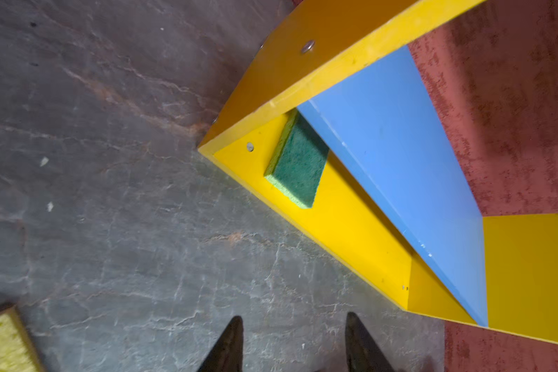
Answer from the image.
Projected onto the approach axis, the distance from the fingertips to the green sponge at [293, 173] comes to 201 millimetres.
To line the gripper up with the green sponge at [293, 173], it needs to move 2 millimetres right.
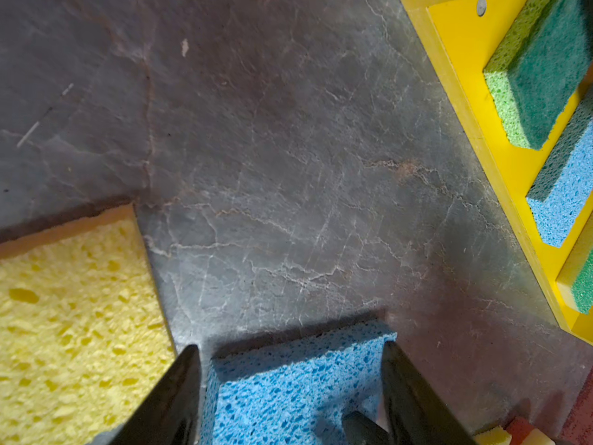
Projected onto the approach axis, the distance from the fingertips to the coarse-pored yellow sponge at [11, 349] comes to 5 millimetres.
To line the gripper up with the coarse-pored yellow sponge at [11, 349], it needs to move 87 millimetres left.
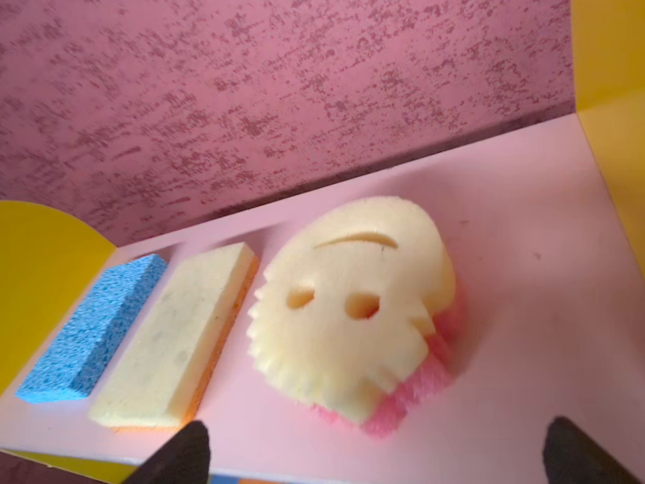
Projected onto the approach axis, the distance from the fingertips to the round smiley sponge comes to 64 millimetres.
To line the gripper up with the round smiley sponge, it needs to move 4 millimetres left.
